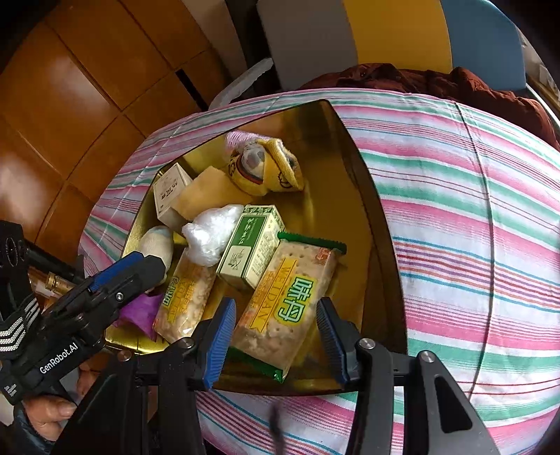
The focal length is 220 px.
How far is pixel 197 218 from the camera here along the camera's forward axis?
186mm

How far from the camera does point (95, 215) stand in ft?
1.773

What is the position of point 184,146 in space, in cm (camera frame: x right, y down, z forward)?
(-20.8, -22.8, 43.0)

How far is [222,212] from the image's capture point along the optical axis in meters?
0.190

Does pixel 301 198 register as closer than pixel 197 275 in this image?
No

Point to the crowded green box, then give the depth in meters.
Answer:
(250, 246), 0.170 meters

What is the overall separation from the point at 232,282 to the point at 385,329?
0.126 metres

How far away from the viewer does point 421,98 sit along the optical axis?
236 mm

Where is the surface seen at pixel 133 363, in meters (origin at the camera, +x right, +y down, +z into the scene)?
(-0.055, 0.046, 0.060)

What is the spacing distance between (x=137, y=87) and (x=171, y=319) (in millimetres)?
1096

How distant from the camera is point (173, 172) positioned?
0.870ft

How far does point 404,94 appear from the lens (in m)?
0.256

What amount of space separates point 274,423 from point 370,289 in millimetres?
131

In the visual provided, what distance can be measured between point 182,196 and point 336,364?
208 mm

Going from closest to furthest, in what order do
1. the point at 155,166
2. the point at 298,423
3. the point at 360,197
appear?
the point at 298,423 < the point at 360,197 < the point at 155,166

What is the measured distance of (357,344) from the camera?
0.076m

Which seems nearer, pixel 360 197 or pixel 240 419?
pixel 240 419

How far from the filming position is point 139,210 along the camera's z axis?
26.0cm
